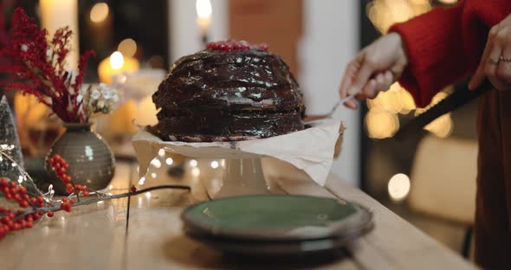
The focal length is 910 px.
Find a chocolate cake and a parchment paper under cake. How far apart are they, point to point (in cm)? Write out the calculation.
Chocolate cake: at (229, 96), depth ~ 123.6 cm
Parchment paper under cake: at (280, 148), depth ~ 120.9 cm
Difference in the image plane ~ 9.8 cm
Depth difference = 123.6 - 120.9 = 2.7 cm
Straight-line distance = sqrt(difference in the image plane**2 + depth difference**2) = sqrt(9.8**2 + 2.7**2) = 10.2 cm
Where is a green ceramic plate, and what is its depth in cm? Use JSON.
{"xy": [275, 219], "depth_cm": 105.3}
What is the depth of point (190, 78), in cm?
125.6
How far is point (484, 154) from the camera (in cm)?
145.4
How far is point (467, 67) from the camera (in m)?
1.484
